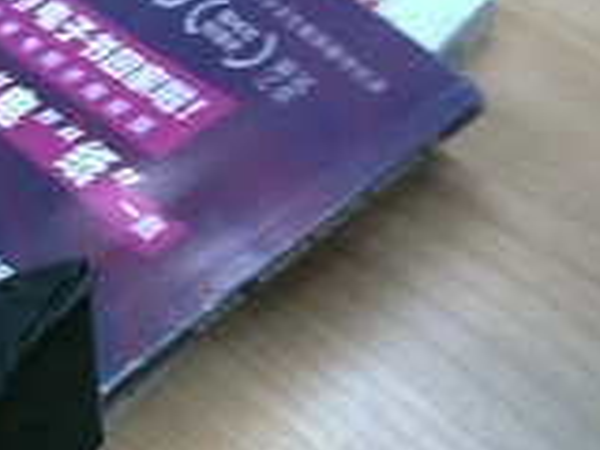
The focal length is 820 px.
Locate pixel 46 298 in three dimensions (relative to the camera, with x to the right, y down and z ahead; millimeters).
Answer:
(-27, 8, 87)

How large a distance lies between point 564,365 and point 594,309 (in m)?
0.016

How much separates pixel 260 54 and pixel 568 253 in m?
0.088

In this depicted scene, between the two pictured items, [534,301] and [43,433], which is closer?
[43,433]

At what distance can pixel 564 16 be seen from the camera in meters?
0.233

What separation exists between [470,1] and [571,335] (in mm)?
94

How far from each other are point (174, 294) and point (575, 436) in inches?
3.51

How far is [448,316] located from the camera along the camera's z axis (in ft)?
0.619

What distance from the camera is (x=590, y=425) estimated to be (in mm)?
169

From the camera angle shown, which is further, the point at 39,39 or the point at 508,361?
the point at 39,39

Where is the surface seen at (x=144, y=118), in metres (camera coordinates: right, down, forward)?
(-0.037, -0.025, 0.196)

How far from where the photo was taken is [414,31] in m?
0.216

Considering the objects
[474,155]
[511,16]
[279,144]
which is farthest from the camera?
[511,16]

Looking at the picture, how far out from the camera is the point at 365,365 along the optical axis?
0.609ft

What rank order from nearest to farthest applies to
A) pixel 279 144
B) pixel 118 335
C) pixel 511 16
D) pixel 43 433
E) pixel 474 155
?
1. pixel 43 433
2. pixel 118 335
3. pixel 279 144
4. pixel 474 155
5. pixel 511 16

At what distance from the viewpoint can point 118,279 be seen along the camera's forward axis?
0.560 feet

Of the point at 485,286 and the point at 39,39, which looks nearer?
the point at 485,286

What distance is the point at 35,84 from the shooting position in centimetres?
20.9

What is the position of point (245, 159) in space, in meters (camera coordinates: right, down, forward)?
(-0.012, -0.014, 0.183)

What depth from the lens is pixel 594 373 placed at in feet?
0.575

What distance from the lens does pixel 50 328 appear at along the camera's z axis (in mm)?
83

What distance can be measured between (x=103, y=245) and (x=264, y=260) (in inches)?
1.42

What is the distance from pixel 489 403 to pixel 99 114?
113mm
